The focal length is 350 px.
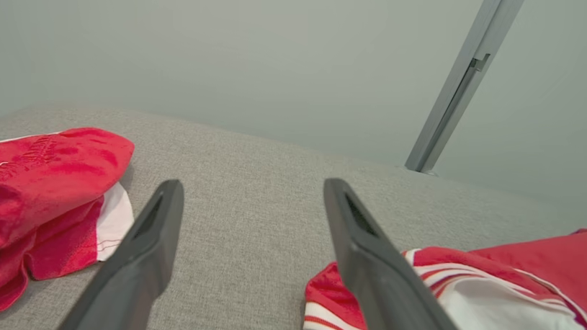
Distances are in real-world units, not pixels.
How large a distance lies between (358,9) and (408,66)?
144 millimetres

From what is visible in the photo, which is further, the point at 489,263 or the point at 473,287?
the point at 489,263

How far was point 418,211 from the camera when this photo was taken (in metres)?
0.364

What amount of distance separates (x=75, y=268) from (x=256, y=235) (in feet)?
0.406

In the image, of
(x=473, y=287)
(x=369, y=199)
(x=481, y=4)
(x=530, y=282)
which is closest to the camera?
(x=473, y=287)

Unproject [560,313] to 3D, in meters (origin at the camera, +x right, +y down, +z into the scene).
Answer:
(0.141, 0.079, 0.193)

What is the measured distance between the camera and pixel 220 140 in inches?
15.82

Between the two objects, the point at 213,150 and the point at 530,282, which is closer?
the point at 530,282

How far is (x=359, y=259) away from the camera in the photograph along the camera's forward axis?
0.078 m

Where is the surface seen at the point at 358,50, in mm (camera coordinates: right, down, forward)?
(118, -212, 660)

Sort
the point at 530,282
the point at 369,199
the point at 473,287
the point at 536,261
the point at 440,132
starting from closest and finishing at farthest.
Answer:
the point at 473,287 → the point at 530,282 → the point at 536,261 → the point at 369,199 → the point at 440,132

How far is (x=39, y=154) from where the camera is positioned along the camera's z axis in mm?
244

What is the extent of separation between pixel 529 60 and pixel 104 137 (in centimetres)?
74.5

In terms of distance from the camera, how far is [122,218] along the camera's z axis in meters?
0.234

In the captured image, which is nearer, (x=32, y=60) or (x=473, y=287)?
(x=473, y=287)

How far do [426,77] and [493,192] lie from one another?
286mm

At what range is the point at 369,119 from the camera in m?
0.727

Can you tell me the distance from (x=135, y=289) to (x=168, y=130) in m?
0.344

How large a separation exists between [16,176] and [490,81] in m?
0.765

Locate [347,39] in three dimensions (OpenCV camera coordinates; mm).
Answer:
(97, -229, 651)

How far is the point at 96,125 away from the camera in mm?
369

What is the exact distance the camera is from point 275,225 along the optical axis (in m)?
0.284

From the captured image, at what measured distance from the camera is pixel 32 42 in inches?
24.65
